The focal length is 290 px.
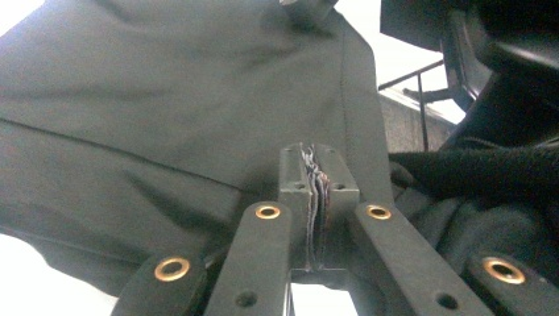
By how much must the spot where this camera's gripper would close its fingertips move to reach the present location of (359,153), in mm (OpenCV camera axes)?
(39, -10, 60)

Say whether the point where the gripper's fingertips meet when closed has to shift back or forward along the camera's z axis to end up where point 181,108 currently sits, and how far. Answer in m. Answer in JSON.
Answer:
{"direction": "forward", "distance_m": 0.029}

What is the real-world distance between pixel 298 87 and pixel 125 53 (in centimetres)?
9.9

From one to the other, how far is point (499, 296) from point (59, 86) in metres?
0.15

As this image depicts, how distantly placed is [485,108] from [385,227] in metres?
0.27

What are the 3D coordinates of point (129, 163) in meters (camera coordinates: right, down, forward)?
(-0.056, 0.002, 0.107)

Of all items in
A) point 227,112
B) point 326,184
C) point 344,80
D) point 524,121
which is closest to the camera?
point 326,184

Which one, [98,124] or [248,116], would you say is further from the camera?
[248,116]

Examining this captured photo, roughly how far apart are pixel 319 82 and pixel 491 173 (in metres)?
0.14

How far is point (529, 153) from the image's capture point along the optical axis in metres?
0.19

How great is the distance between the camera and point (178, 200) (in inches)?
4.30

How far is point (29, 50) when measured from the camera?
0.12 meters

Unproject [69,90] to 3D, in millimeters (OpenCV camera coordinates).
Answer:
(-85, -28, 115)

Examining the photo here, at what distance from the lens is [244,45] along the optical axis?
0.19 metres

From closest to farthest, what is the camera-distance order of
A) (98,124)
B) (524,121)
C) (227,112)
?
(98,124) < (227,112) < (524,121)

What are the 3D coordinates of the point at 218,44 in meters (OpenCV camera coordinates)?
(-0.039, -0.072, 0.181)

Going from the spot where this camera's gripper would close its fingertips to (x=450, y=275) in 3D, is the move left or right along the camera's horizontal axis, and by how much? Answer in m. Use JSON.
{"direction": "right", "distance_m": 0.022}

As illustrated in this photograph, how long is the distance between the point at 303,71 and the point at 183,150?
10.6 cm

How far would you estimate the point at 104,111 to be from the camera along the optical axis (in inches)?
4.58

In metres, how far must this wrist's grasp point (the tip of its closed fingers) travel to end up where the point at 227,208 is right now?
0.03

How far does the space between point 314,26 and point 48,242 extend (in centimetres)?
20.2

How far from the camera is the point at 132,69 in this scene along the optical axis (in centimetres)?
14.2

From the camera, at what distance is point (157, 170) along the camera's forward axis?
11.2cm

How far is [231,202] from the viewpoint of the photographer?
0.393 feet

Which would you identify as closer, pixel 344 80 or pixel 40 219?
pixel 40 219

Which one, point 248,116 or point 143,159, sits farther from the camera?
point 248,116

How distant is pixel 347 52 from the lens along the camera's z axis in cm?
22.0
